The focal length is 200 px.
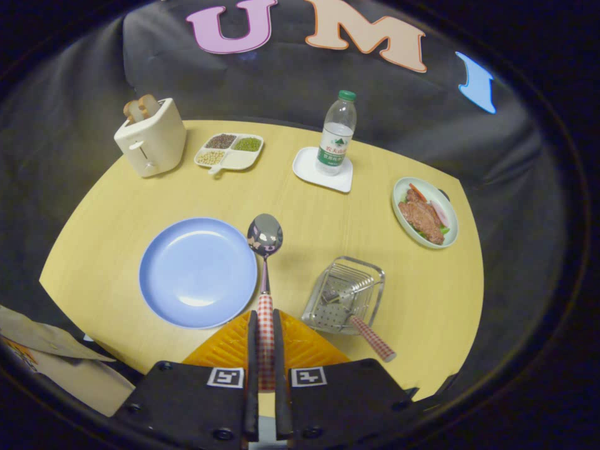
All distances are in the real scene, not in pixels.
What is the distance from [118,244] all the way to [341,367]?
1.599ft

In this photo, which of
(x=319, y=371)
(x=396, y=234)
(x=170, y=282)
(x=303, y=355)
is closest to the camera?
(x=319, y=371)

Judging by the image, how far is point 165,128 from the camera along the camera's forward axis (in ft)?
1.144

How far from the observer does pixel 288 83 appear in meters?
0.478

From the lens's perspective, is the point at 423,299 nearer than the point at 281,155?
Yes

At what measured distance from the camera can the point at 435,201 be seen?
1.468 feet

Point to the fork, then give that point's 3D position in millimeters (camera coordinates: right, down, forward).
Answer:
(364,328), at (80, 136, 203)

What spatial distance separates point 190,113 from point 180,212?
21.63 inches

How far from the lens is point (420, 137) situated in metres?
0.524

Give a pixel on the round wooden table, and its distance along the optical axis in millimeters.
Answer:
(125, 206), 372 millimeters

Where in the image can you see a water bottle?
(336,134)

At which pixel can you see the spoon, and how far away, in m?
(265, 240), 0.201 m

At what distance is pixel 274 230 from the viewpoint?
0.688ft

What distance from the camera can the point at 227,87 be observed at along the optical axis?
0.500m

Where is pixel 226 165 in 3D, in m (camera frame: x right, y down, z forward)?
(-0.169, -0.165, 0.444)

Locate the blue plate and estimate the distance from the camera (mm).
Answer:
(194, 272), 307 mm

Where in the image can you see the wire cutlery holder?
[344, 294]

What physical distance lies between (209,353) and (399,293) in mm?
353

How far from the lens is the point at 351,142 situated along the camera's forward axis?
564 mm

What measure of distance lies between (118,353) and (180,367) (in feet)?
1.286

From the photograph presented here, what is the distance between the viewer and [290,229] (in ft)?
1.261

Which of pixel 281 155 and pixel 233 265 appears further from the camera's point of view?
pixel 281 155

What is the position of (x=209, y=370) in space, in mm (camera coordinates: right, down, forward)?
(-33, 68, 56)
